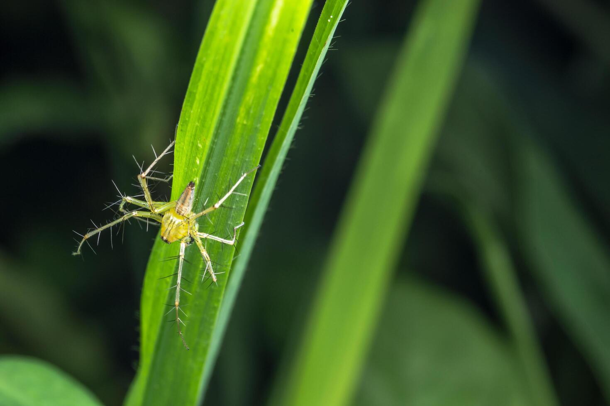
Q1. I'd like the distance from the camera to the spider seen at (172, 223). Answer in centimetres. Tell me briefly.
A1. Depth: 8 cm.

